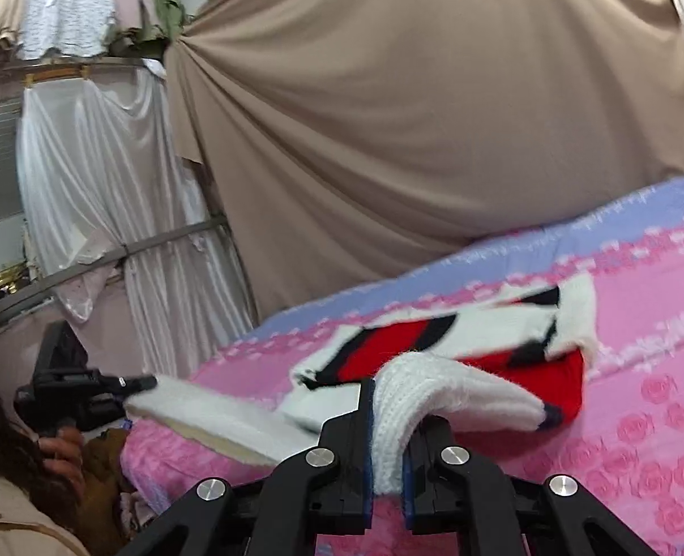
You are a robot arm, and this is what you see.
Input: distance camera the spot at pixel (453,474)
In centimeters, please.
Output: 7.0
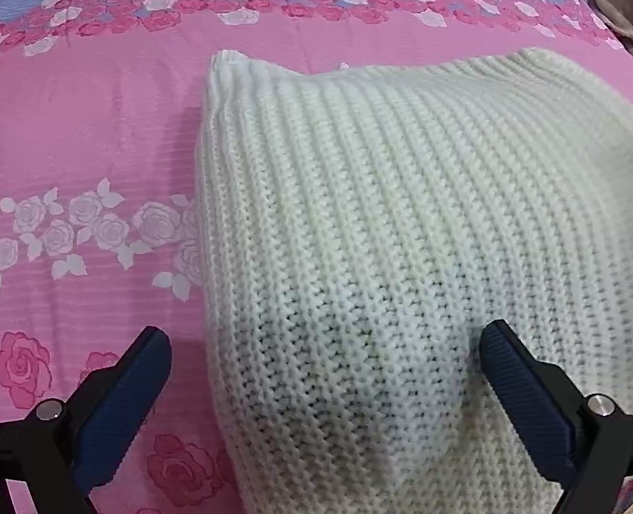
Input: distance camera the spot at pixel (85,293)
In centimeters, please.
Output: 17.3
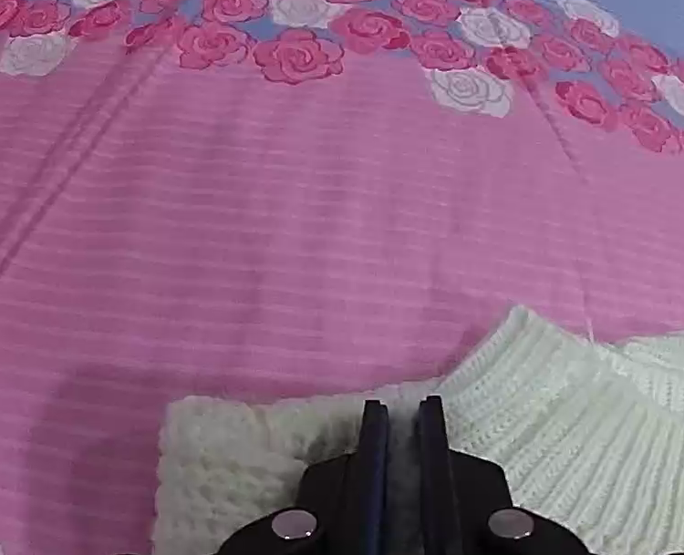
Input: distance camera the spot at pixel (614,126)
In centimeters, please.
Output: 21.9
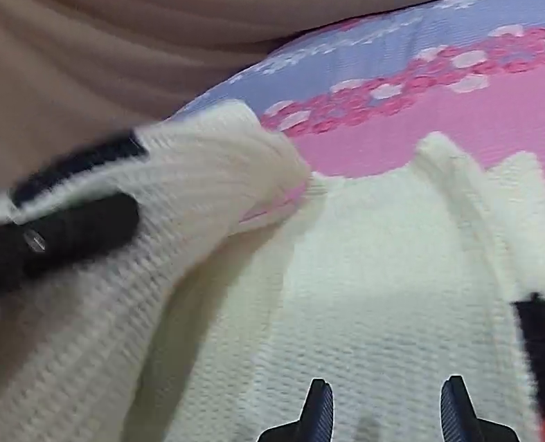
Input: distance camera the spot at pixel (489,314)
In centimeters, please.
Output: 14.7
